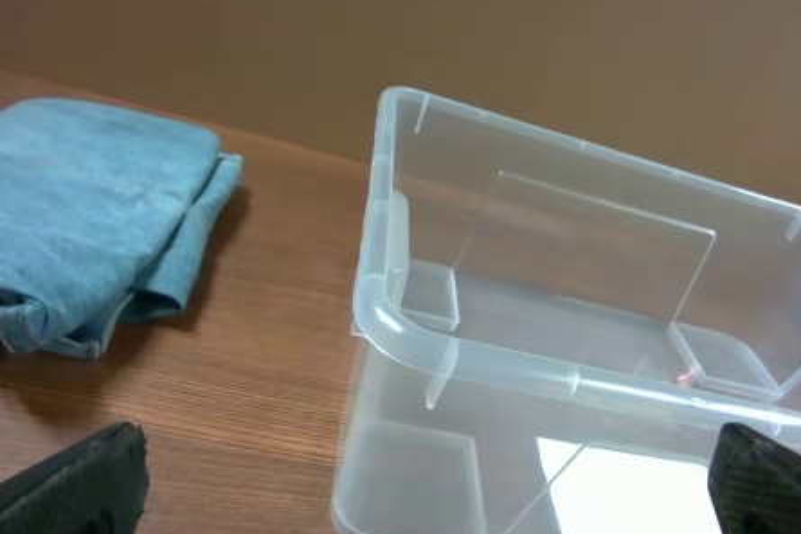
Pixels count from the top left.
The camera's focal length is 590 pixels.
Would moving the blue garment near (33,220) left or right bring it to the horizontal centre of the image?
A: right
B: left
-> A
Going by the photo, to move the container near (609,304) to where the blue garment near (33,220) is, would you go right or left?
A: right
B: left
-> B
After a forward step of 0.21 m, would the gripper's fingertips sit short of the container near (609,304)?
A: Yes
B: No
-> A
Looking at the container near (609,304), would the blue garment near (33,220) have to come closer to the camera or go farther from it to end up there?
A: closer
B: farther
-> B
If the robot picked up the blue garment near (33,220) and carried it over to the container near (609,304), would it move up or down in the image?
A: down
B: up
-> A
